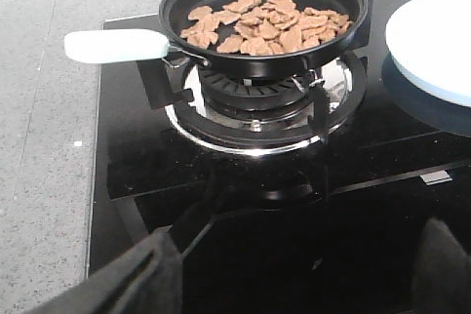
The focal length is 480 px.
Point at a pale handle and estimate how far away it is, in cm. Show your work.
Location: (94, 47)
Edges: (64, 48), (168, 44)
Apparent span = sqrt((168 - 64)^2 + (48 - 44)^2) = 104 px
Physical span: about 6.3 cm
Depth = focal length * physical span / apparent span = 480 * 6.3 / 104 = 29.1 cm
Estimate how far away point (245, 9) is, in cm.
41.4
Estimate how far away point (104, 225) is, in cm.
34.3
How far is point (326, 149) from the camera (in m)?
0.39
